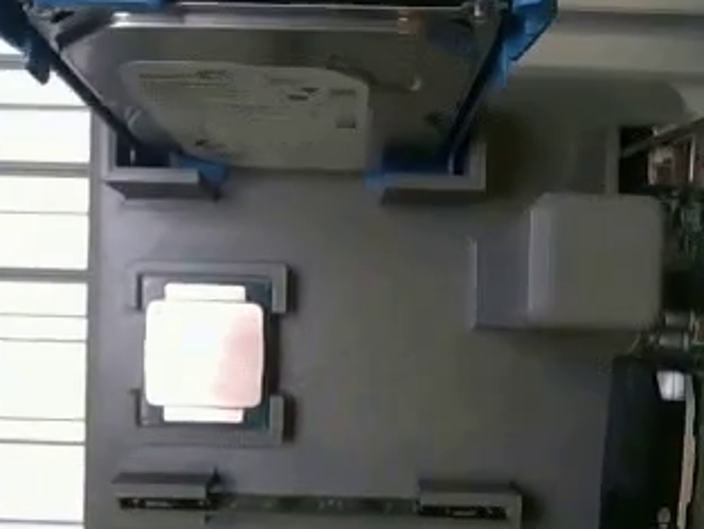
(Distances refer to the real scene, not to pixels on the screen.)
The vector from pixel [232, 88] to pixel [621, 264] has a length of 104 mm.
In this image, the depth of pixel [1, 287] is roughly 336 mm.
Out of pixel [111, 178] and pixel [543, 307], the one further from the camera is pixel [111, 178].
